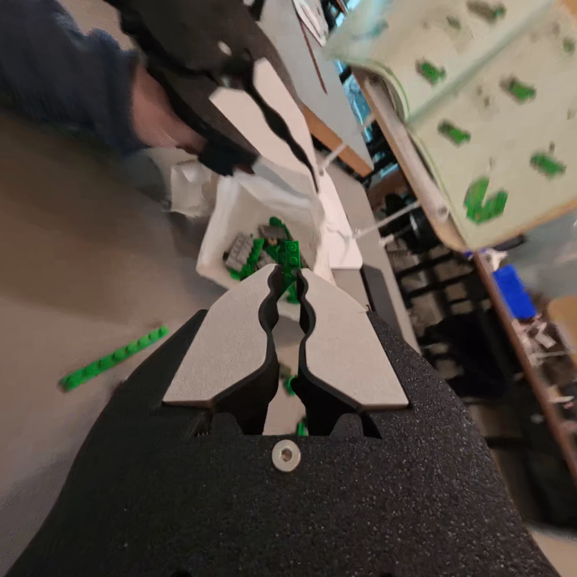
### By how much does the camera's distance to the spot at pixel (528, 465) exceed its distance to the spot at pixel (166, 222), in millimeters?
2581 mm

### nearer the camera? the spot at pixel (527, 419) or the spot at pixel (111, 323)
the spot at pixel (111, 323)

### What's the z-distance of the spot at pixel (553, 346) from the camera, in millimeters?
1266 mm

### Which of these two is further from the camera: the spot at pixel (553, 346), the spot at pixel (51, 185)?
the spot at pixel (553, 346)

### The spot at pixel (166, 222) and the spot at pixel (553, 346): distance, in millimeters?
1861 mm

